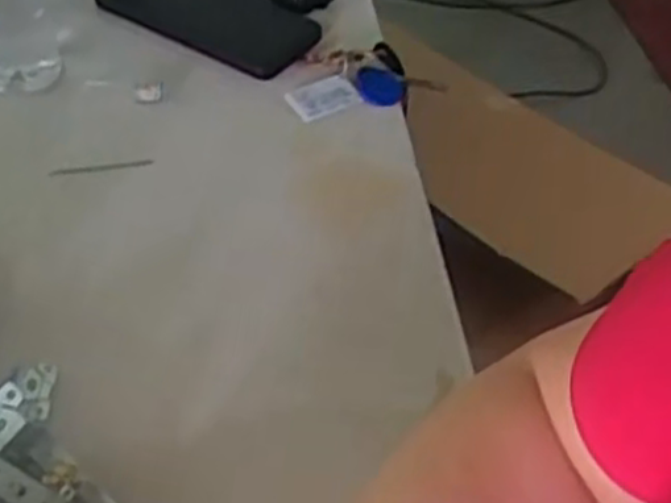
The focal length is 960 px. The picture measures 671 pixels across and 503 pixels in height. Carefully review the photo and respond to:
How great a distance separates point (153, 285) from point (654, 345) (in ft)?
0.95

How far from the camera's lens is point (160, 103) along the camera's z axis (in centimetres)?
64.5

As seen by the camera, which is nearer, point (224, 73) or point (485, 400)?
point (485, 400)

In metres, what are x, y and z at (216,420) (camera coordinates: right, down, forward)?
(-0.058, 0.082, 0.467)

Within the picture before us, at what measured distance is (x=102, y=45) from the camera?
68.5cm

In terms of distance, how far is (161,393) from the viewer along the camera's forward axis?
47.8 cm

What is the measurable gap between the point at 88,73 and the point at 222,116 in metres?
0.10

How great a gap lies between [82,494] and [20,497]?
0.03m

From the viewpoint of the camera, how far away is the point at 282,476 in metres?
0.46

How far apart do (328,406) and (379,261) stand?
0.12 meters

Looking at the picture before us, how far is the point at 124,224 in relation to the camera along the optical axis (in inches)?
22.02

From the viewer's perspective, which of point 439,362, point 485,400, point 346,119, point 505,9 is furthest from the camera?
point 505,9

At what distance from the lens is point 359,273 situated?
1.822 ft

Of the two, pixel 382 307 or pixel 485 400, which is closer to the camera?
pixel 485 400

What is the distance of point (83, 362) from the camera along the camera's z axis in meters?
0.48

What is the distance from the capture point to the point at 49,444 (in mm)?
434

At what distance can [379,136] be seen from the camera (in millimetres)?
668

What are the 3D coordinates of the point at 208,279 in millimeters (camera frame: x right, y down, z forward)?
(-70, 16, 532)

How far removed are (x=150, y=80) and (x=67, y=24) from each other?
3.83 inches

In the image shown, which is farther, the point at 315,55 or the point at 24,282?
the point at 315,55

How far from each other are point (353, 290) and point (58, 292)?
0.528ft

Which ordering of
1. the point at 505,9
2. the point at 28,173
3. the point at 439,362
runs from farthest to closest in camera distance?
the point at 505,9
the point at 28,173
the point at 439,362

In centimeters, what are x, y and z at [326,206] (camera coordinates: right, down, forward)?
(-0.6, -2.9, 59.8)
